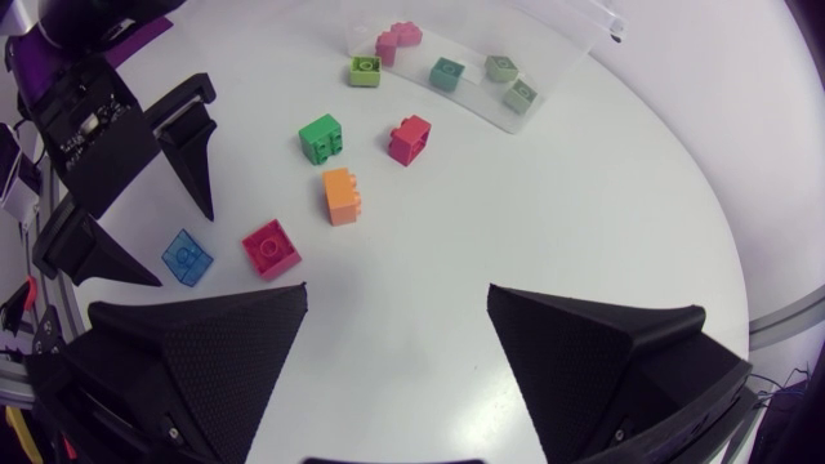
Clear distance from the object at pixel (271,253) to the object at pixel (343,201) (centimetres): 3.4 centimetres
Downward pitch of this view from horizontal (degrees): 66°
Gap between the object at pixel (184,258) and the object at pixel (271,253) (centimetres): 3.3 centimetres
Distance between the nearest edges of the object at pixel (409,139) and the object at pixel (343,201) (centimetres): 4.9 centimetres
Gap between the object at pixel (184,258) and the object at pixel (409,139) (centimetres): 17.3 centimetres
